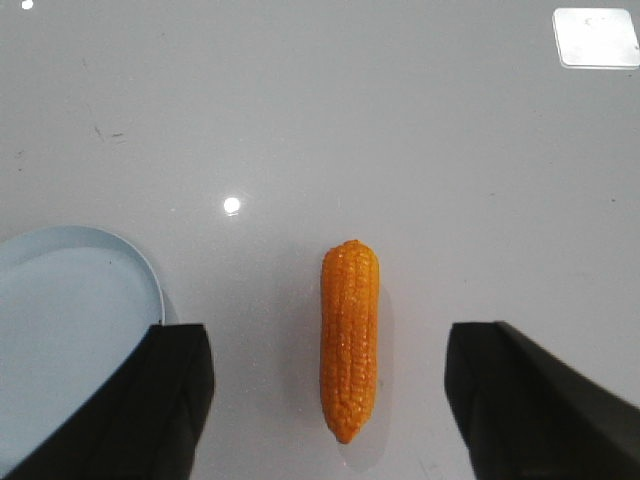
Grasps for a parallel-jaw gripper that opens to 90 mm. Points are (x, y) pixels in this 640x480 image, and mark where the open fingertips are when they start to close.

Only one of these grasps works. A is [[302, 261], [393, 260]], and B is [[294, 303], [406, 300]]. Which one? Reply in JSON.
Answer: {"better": "B", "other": "off_balance"}

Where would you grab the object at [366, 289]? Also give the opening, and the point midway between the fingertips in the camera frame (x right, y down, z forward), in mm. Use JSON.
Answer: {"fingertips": [[306, 338], [390, 339]], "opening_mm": 61, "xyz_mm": [23, 81, 359]}

